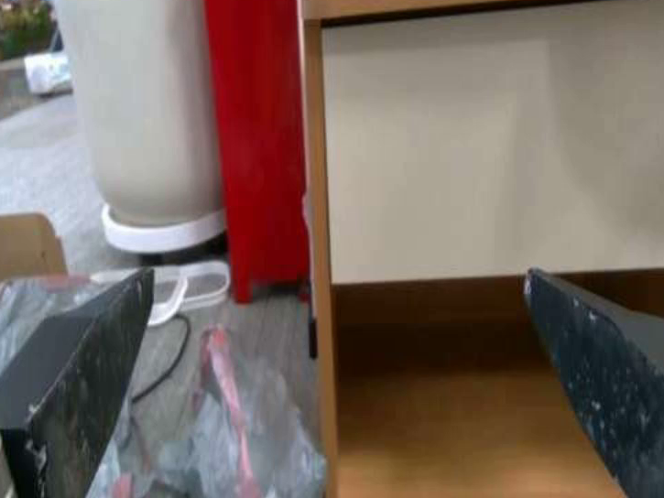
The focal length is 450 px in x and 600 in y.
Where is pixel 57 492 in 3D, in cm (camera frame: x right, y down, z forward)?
(-4.9, 3.3, 7.4)

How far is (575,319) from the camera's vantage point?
10.6cm

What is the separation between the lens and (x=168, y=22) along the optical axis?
2.759ft

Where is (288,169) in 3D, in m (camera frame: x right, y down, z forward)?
(-0.084, -0.111, 0.838)

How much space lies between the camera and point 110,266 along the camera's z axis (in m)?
1.061

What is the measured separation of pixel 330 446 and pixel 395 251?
0.158m

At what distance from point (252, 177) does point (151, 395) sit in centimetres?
34.3

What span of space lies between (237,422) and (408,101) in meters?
0.282

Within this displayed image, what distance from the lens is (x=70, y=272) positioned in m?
1.058

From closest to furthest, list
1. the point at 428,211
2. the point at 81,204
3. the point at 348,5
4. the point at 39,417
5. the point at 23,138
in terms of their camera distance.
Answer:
the point at 39,417 → the point at 348,5 → the point at 428,211 → the point at 81,204 → the point at 23,138

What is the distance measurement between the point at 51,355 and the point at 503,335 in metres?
0.678

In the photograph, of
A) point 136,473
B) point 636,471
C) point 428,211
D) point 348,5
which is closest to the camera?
point 636,471

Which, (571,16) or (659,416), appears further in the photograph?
(571,16)

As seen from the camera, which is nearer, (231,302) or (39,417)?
(39,417)

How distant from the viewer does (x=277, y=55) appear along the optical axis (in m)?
0.772

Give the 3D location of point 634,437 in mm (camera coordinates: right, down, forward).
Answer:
(59, 28, 90)

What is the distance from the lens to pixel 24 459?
6.7cm

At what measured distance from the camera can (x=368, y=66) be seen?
308 millimetres

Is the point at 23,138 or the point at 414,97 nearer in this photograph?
the point at 414,97

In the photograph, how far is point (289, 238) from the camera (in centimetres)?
88.2

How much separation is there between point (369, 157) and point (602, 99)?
0.514 feet

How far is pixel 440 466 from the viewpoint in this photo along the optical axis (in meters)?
0.497

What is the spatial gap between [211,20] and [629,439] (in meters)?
0.787
